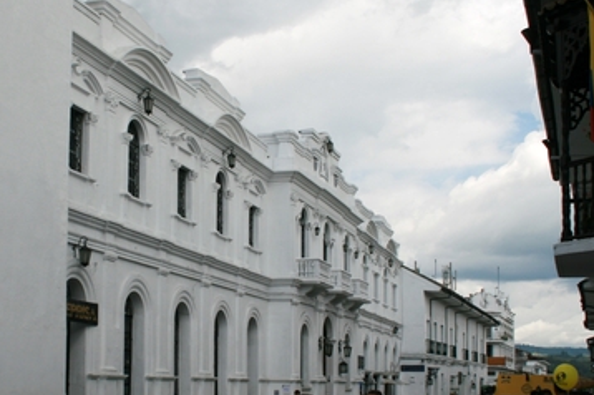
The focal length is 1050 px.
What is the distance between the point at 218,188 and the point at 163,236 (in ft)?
17.6

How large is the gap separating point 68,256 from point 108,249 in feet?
6.91

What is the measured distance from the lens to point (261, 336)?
3931 cm

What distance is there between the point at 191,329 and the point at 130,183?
5.96 m

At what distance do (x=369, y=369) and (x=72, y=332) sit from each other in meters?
31.5

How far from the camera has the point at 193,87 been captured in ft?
111

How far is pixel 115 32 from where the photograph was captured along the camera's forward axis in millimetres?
27821

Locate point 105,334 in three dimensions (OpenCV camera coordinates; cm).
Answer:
(-486, 347, 2628)

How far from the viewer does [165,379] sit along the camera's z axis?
1170 inches

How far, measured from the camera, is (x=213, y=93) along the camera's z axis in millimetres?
34880

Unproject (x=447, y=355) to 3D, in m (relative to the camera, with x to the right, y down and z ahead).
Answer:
(10.20, 10.81, 72.24)

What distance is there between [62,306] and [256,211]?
1776 cm

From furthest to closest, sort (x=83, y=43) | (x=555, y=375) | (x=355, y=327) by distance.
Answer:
(x=355, y=327) > (x=83, y=43) > (x=555, y=375)

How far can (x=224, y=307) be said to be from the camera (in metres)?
35.3

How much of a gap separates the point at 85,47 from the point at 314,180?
62.6 ft

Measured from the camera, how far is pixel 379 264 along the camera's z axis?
59.7 meters

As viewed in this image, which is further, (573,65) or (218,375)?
(218,375)

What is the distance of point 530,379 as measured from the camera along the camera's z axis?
33772 millimetres

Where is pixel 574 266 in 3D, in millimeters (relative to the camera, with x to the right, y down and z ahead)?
(3812, 951, 14744)

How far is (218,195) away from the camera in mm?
35504

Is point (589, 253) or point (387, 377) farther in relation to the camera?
point (387, 377)

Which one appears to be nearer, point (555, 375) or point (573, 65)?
point (573, 65)

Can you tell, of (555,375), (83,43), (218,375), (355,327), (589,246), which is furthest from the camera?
(355,327)
